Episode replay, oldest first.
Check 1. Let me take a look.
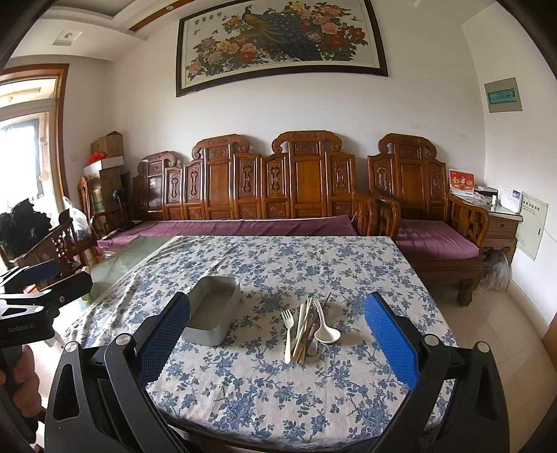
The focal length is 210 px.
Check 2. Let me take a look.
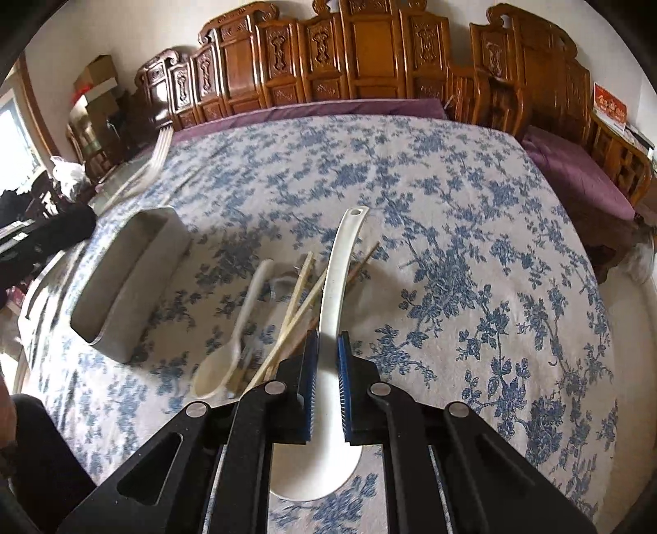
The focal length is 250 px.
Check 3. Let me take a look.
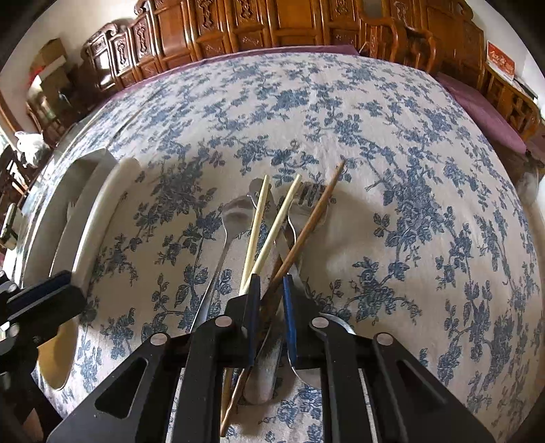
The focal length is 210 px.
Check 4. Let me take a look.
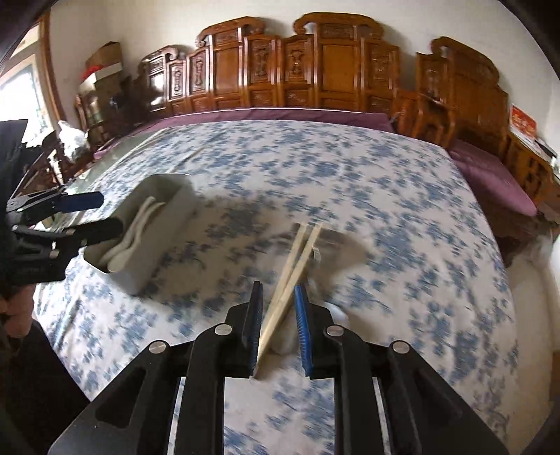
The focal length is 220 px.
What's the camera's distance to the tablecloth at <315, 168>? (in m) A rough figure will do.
0.4 metres
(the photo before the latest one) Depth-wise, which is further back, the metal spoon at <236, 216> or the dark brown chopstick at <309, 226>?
the metal spoon
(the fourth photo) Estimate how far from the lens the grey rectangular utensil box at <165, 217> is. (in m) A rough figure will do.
0.3 metres
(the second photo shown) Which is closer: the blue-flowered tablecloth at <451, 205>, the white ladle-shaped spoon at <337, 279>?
the white ladle-shaped spoon
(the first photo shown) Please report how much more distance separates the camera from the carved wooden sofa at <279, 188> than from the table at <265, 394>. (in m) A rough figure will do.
1.3 metres
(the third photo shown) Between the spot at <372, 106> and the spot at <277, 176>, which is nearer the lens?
the spot at <277, 176>
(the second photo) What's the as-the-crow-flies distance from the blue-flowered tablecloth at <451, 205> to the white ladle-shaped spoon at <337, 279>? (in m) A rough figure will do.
0.2 metres
